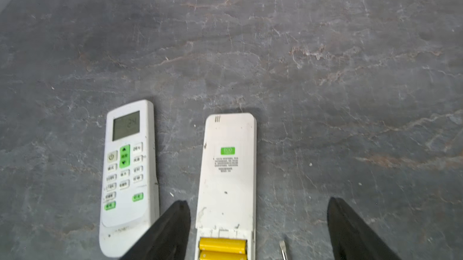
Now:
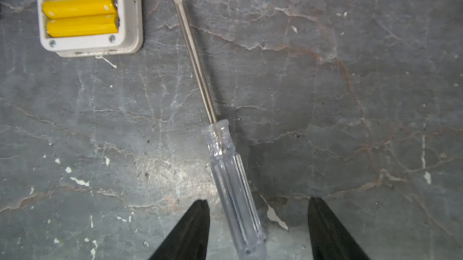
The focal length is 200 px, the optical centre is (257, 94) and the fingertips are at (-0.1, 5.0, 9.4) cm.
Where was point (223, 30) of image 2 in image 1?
out of view
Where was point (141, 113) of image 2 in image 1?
out of view
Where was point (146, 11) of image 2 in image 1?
[257, 244]
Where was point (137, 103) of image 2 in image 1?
out of view
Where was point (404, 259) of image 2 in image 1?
out of view
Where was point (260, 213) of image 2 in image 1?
out of view
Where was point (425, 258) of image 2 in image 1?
out of view
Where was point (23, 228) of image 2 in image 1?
out of view
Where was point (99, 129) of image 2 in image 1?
out of view
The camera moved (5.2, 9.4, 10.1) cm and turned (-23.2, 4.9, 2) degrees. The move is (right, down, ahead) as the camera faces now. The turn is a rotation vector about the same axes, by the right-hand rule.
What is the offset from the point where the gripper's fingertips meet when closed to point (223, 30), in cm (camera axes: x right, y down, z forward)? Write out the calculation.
Same point in image 1: out of view, so can't triangulate
Estimated depth ≈ 11.5 cm
Right of the camera ≈ -2.0 cm
Down from the camera ≈ -3.5 cm
From the fingertips = (right, down, depth) - fingertips = (-2.0, -3.5, 11.5) - (-0.1, 5.0, 9.4) = (-1.9, -8.5, 2.1) cm
Between the fingers? no
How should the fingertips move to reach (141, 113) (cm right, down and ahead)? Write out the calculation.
Same point in image 1: out of view, so can't triangulate
Estimated depth ≈ 12.2 cm
Right of the camera = (x - centre x) * depth / focal length = (141 - 257) * 12.2 / 200 = -7.1 cm
Down from the camera = (y - centre y) * depth / focal length = (113 - 94) * 12.2 / 200 = 1.2 cm
From the fingertips = (right, down, depth) - fingertips = (-7.1, 1.2, 12.2) - (-0.1, 5.0, 9.4) = (-7.0, -3.8, 2.8) cm
Between the fingers? no
